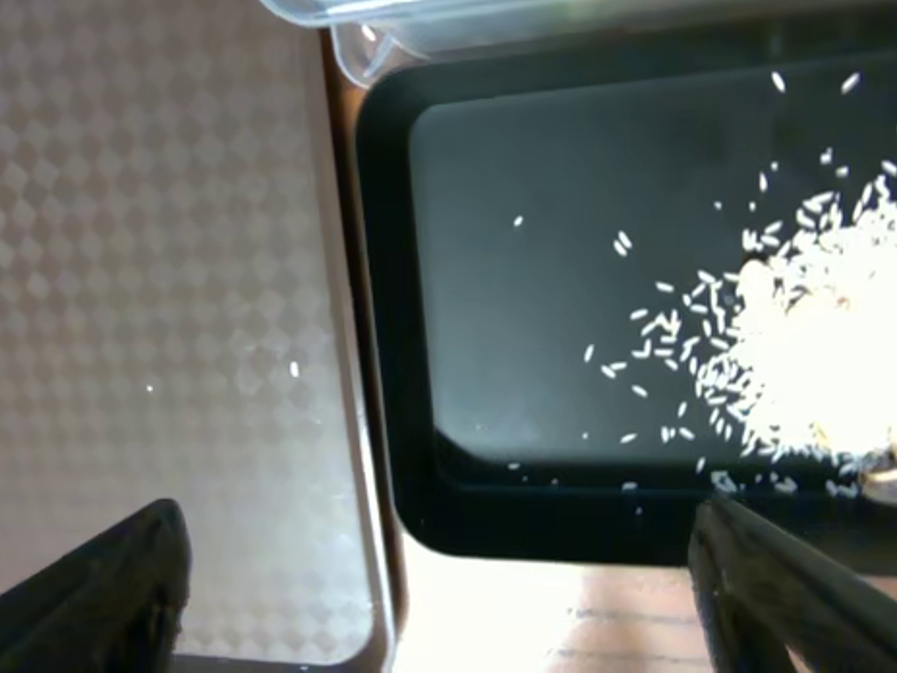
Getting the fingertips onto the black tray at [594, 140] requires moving 6 cm right, 3 cm up and 18 cm forward.
